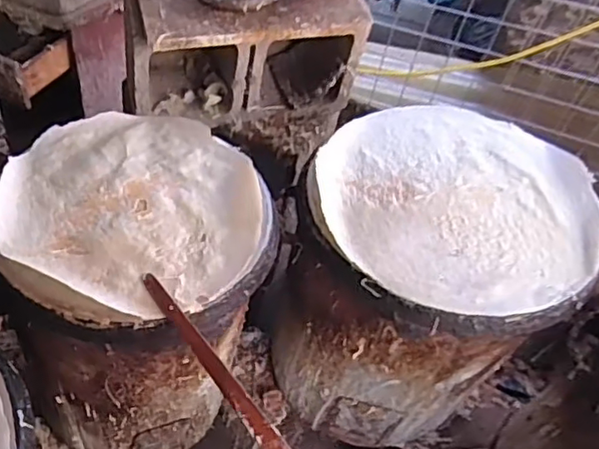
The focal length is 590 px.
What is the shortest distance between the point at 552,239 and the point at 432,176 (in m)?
0.16

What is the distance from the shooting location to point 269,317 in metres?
1.28

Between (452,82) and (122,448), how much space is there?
109.6 cm

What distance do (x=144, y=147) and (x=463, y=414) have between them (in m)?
0.78

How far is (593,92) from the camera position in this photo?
1.42 m

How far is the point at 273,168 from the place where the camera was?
107.5cm

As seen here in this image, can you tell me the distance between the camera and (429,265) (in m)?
0.80

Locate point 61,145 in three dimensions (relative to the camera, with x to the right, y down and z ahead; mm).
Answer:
(-343, -118, 810)

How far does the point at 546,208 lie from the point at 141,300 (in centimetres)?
54.3

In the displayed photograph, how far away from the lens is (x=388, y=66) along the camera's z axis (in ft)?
5.04

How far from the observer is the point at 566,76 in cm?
141.8

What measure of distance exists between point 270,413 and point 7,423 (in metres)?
0.67

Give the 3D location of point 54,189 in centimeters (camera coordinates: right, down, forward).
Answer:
(-32.5, -4.9, 73.8)

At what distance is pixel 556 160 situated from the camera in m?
0.93

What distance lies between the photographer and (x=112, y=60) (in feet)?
4.61

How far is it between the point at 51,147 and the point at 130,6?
0.952ft

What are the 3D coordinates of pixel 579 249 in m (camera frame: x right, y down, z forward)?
(0.326, 0.037, 0.843)

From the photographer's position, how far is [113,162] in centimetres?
79.2
